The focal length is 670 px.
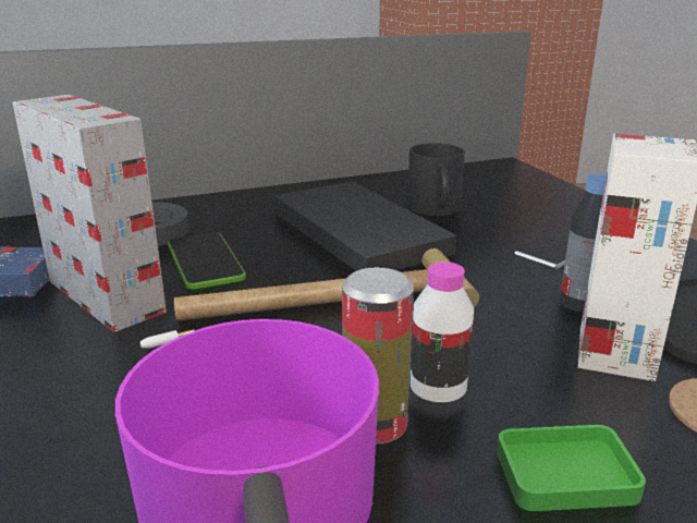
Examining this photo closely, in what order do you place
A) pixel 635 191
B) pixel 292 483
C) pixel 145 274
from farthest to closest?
pixel 145 274, pixel 635 191, pixel 292 483

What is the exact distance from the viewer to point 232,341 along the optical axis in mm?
520

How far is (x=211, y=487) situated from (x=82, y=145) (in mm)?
366

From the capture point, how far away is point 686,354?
0.63 meters

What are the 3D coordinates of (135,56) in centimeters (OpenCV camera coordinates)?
(-30.4, -29.4, 96.1)

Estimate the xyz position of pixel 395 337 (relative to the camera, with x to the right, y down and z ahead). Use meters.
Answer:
(0.035, 0.055, 0.487)

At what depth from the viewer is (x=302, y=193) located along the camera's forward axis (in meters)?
1.00

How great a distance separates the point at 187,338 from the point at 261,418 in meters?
0.10

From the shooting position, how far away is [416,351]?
1.881ft

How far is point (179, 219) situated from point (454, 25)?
125.3 cm

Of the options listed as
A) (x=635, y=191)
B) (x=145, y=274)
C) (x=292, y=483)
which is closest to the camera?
(x=292, y=483)

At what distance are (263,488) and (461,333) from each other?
0.824 feet

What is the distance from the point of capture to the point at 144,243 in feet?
2.23

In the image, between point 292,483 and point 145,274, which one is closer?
point 292,483

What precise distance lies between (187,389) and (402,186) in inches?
26.50

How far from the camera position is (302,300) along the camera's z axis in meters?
0.72

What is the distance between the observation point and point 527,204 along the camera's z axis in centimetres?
103.5

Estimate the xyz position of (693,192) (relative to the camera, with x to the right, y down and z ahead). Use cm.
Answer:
(27.7, -5.6, 52.9)

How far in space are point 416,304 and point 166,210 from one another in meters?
0.51

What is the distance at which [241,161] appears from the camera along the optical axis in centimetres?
108.0

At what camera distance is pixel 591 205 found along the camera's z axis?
26.84 inches

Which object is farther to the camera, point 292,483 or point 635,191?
point 635,191
